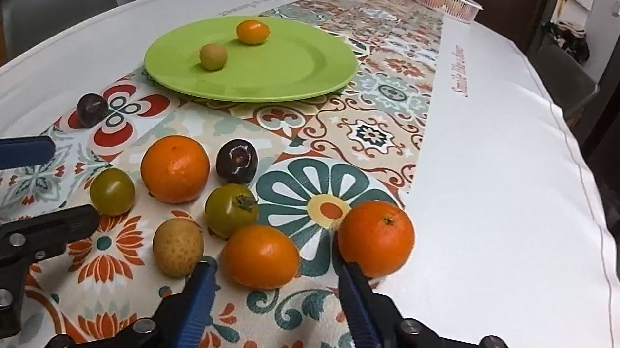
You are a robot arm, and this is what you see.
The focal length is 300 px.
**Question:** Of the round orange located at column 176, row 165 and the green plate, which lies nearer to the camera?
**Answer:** round orange

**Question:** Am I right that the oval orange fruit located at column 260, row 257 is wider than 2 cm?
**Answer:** yes

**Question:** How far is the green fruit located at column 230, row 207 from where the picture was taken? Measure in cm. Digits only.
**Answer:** 14.7

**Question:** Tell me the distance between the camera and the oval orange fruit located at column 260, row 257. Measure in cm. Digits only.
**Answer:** 13.0

